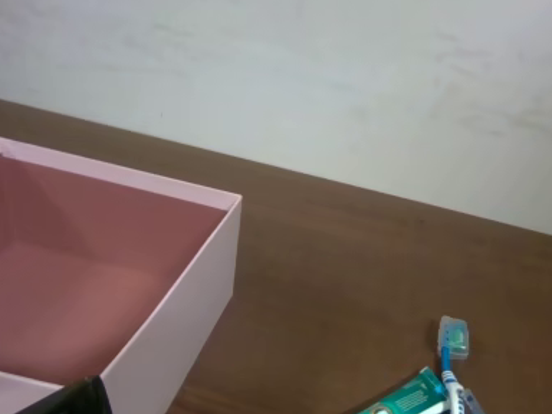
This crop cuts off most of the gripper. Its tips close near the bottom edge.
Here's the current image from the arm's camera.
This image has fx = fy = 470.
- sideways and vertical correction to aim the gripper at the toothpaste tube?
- Right: 51 mm / down: 160 mm.
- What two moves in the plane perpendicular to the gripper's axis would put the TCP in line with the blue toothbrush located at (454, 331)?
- Right: 96 mm / down: 160 mm.
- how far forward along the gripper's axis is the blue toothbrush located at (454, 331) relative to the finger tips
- About 238 mm.
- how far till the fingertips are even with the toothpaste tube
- About 159 mm.
